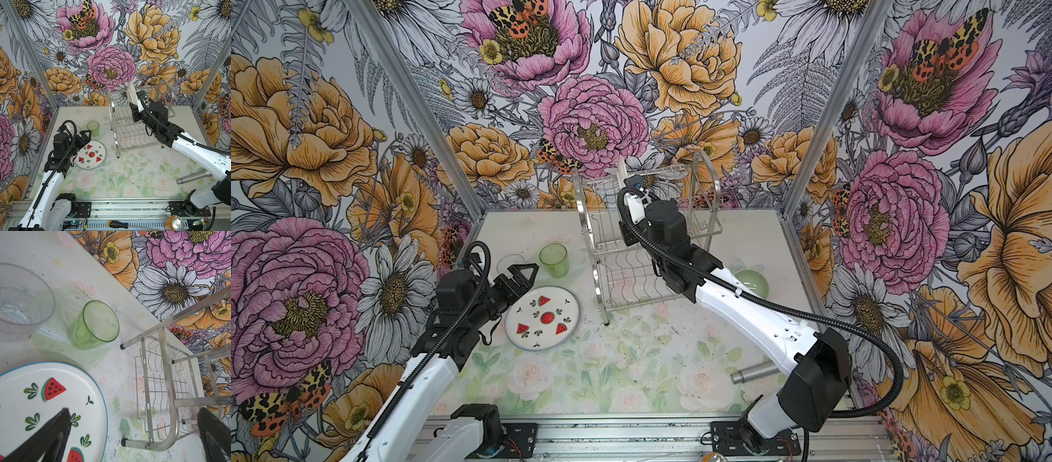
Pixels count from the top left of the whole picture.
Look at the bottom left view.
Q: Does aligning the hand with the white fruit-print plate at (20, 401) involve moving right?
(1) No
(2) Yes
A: 1
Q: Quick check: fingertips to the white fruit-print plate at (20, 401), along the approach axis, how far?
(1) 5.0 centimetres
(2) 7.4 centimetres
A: 2
